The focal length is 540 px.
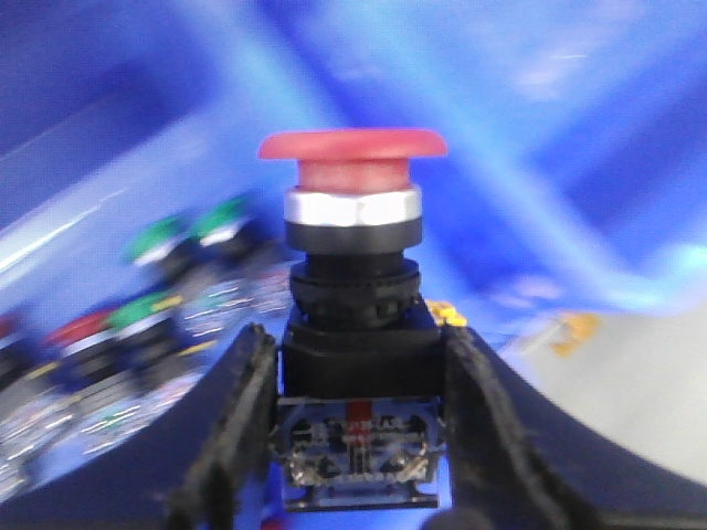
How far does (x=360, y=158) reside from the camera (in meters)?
0.099

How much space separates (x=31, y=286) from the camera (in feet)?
1.117

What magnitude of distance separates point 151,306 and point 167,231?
4.6cm

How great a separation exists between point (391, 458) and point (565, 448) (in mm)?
49

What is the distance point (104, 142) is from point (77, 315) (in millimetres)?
117

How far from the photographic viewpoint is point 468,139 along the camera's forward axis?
0.721 ft

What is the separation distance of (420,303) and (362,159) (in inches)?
1.51

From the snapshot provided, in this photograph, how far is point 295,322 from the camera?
113 millimetres

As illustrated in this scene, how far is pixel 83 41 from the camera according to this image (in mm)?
324

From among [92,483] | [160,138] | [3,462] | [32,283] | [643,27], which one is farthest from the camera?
[643,27]

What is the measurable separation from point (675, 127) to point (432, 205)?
0.880 feet

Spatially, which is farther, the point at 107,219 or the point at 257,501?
the point at 107,219

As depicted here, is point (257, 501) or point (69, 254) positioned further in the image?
point (69, 254)

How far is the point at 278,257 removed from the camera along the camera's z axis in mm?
332

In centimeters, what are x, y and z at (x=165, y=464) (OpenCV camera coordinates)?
(-2.3, 2.7, 6.5)

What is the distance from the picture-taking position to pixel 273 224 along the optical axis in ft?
1.129

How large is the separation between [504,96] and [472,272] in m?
0.184

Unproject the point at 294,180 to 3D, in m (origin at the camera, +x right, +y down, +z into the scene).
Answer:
(-0.033, -0.033, 0.296)

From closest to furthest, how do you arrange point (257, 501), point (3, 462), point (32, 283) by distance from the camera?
point (257, 501) < point (3, 462) < point (32, 283)

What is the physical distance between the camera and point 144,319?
31.4cm

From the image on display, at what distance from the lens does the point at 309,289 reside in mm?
108

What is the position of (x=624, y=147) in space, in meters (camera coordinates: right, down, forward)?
(0.210, -0.072, 0.425)

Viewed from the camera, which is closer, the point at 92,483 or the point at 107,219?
the point at 92,483
